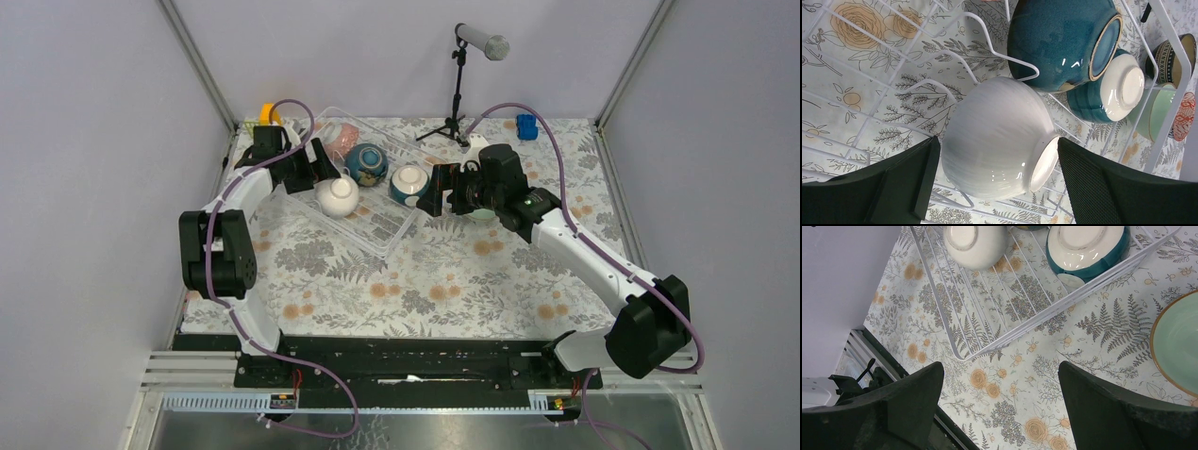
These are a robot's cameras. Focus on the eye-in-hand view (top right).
[INFO] the dark teal bowl located at x=1059, y=38 L-R distance from jaws: Right: 4.9 centimeters
[INFO] forward reach from the gripper tips to the dark teal bowl located at x=1059, y=38: 7.0 centimeters
[INFO] the white bowl located at x=998, y=135 camera range: 14.4 centimeters
